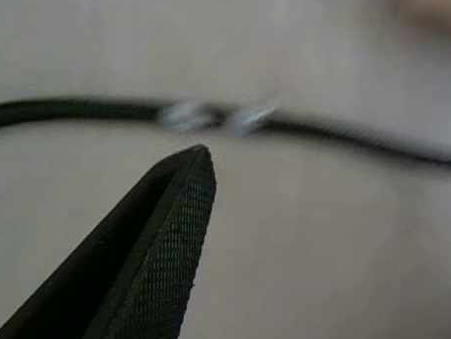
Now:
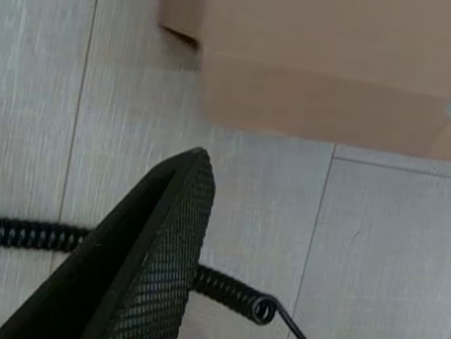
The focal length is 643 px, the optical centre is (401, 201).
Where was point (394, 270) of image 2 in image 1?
out of view
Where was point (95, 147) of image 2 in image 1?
[342, 66]
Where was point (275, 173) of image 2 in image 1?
out of view
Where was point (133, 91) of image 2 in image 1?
[367, 24]
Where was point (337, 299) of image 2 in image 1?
out of view
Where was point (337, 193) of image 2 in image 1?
out of view
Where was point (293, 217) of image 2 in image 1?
out of view
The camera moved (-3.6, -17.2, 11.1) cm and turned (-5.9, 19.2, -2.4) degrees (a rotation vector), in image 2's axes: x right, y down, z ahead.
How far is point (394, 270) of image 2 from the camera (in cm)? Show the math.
In image 1: out of view, so can't triangulate
Depth ≈ 65.1 cm
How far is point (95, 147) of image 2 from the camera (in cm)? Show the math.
In image 1: (342, 66)
Lens distortion: small
With the camera's turn undone = (342, 66) rotated by (5.9, -19.2, 2.4) degrees = (111, -29)
Shift in y = -29 − 147 = -176 px
Pixels from centre = -29 − 201 = -230 px
Depth = (focal length × move down − pixels from centre × move ahead) ÷ shift = (643 × (-17.2) − (-230) × 11.1) ÷ (-176) = (-11059.6 − (-2553)) ÷ (-176) = -8506.6 ÷ (-176) = 48.3 cm
